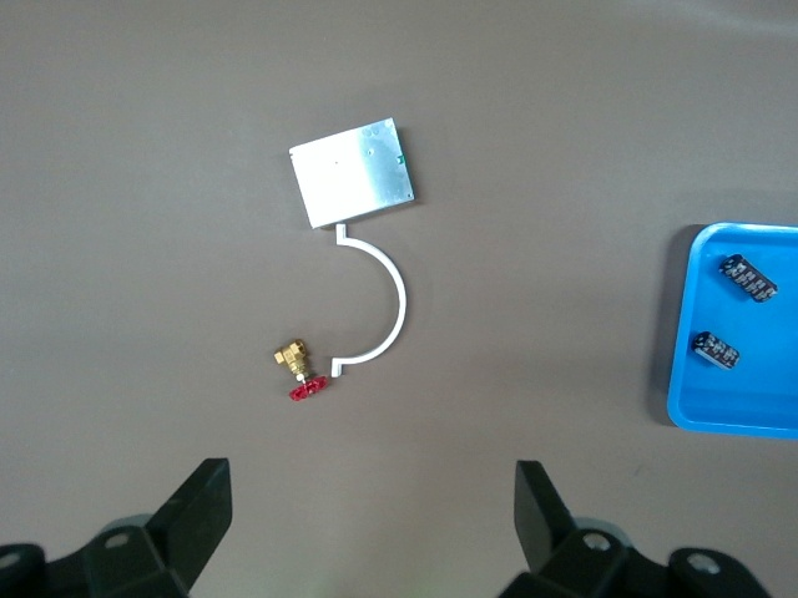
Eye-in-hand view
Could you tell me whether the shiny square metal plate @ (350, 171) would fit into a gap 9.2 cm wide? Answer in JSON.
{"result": false}
